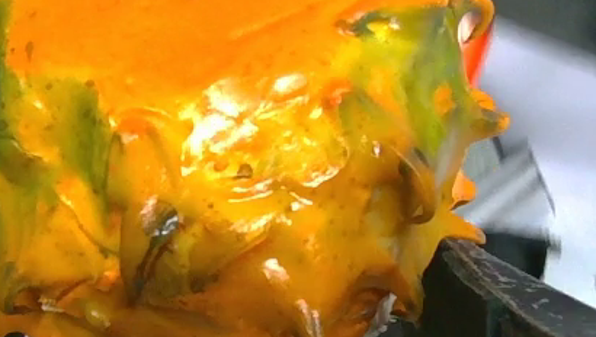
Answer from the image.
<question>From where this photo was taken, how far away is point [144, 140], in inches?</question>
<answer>2.8in</answer>
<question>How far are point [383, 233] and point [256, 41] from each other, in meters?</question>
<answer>0.030m</answer>
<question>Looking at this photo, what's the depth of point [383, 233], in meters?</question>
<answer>0.084m</answer>
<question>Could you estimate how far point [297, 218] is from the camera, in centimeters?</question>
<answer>7.6cm</answer>
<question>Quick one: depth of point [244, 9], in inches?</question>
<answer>3.2in</answer>
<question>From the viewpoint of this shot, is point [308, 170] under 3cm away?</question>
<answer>No</answer>
